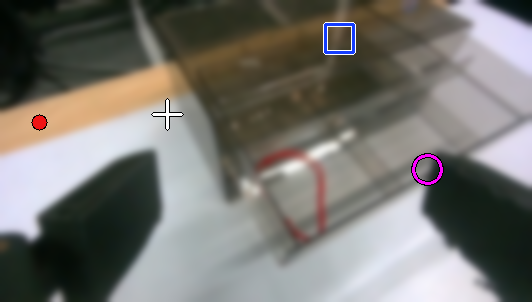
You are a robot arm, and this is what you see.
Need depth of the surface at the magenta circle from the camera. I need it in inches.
10.3 in
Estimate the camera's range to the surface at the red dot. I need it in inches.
12.2 in
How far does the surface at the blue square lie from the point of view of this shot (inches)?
8.2 in
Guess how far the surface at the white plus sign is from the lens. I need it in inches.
11.6 in
